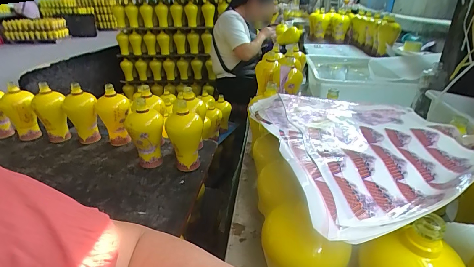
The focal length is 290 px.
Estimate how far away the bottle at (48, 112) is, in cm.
97.6
